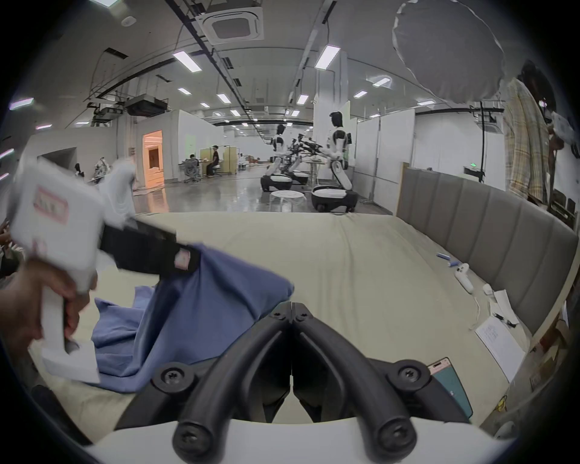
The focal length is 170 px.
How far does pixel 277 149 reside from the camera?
3.521 meters

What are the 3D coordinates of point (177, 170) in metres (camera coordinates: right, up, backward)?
(-4.632, 2.526, -5.798)

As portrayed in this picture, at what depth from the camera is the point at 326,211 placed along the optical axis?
8.307 ft

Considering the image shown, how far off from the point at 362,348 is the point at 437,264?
1.658 feet

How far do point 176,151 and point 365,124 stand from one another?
6.748 m

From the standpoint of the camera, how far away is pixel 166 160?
554.9 centimetres

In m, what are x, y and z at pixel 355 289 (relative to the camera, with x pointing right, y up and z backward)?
(0.172, -0.150, -0.415)

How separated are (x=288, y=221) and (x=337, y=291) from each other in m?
0.532

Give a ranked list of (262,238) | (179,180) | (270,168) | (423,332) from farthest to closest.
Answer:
(179,180) → (270,168) → (262,238) → (423,332)

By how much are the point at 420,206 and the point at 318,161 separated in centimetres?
308.8

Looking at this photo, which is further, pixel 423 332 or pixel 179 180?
pixel 179 180

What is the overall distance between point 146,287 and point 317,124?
635.4 cm

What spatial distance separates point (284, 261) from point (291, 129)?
8335mm

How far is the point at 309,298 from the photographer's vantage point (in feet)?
1.274

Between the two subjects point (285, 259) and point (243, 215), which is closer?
point (285, 259)

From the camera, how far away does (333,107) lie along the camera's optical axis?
4.846 metres

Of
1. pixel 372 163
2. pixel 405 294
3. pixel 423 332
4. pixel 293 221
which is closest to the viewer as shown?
pixel 423 332

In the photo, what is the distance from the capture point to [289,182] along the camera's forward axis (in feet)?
12.473

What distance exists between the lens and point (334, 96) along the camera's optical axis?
4.666 metres

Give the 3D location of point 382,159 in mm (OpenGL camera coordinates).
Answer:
(1727, 1361, -2727)

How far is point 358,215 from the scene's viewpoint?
3.398 feet

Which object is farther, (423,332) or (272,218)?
(272,218)

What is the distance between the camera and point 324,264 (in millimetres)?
524
